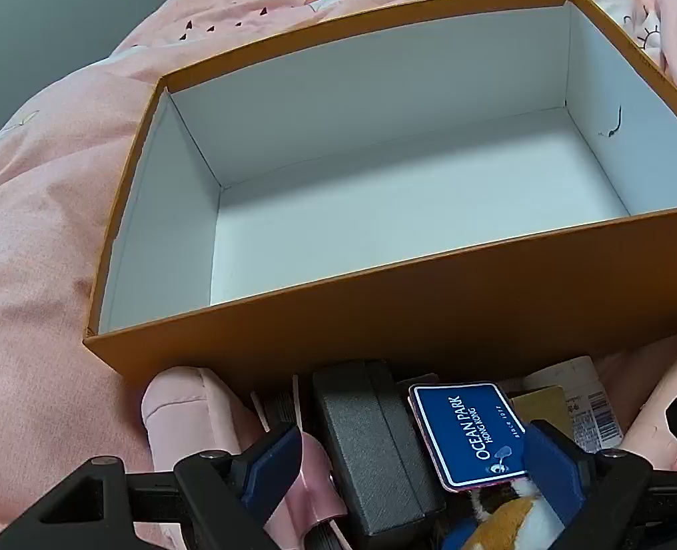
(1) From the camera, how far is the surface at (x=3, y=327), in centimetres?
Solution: Approximately 20.4 cm.
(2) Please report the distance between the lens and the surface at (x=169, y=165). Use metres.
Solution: Around 0.303 m.
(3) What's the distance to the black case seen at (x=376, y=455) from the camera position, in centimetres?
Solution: Close to 17.8 cm.
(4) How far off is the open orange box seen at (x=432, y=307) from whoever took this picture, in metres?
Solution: Maybe 0.176 m.
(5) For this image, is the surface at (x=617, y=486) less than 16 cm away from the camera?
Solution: Yep
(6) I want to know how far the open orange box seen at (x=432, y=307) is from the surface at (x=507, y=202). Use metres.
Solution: Just about 0.164 m.
